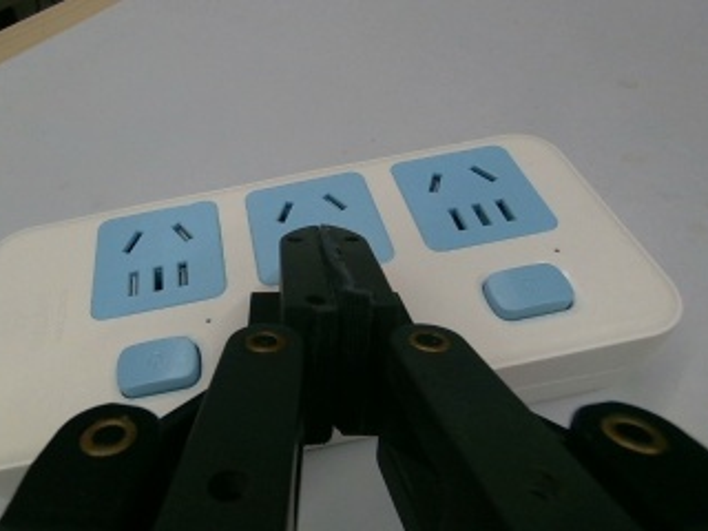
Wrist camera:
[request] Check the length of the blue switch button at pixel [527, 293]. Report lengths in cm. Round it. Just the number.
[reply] 2
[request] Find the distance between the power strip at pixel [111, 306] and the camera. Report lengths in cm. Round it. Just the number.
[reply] 12
